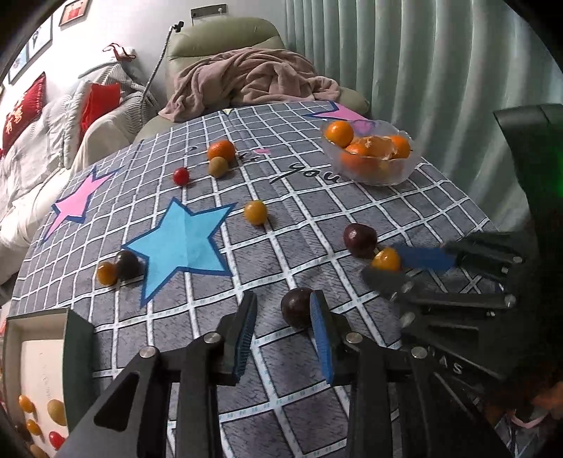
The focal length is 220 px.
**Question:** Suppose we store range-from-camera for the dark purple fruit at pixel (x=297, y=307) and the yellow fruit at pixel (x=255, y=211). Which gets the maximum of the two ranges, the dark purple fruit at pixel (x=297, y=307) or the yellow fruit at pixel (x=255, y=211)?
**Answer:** the yellow fruit

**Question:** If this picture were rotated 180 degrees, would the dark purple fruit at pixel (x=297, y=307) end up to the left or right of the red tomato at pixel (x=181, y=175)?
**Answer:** left

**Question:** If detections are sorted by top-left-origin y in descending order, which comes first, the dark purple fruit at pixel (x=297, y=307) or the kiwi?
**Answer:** the dark purple fruit

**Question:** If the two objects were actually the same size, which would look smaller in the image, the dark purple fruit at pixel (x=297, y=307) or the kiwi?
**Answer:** the kiwi

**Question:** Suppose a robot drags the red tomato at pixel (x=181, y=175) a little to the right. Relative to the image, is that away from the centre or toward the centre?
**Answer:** toward the centre

